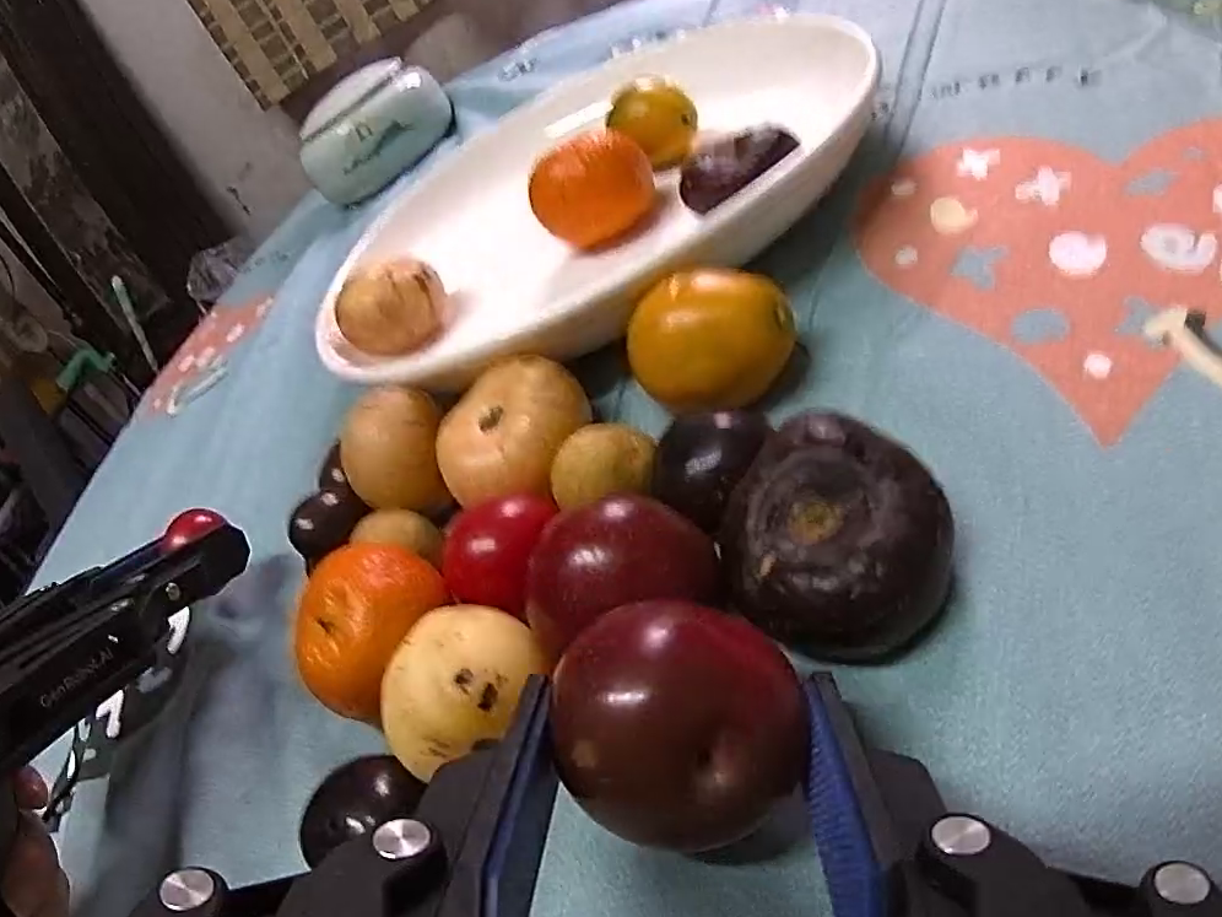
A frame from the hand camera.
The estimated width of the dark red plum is 1.5 in.
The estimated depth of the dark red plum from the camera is 4.0 in.
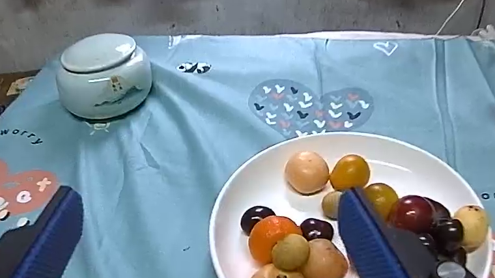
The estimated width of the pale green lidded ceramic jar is 5.3 in.
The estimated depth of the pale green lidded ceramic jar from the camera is 20.0 in.
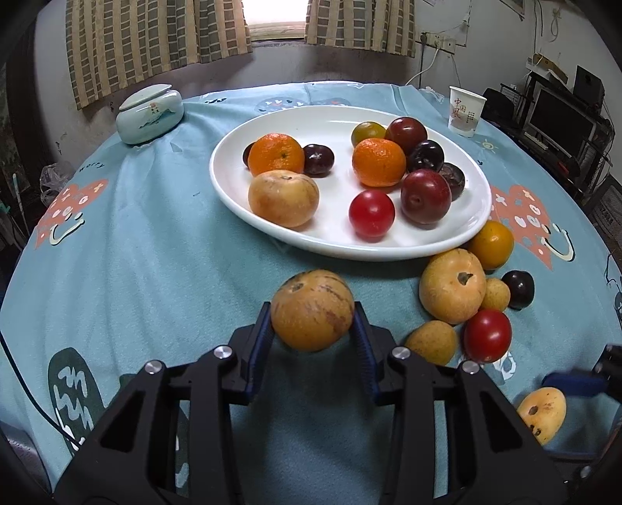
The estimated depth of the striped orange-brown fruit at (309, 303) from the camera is 3.8 in.
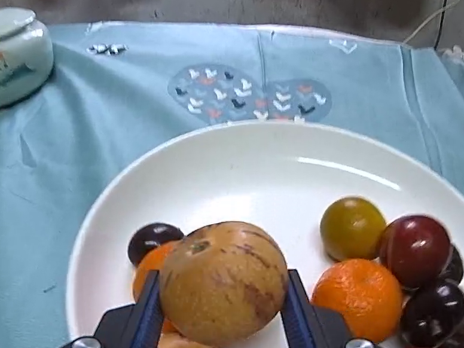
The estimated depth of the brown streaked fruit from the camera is 4.0 in.
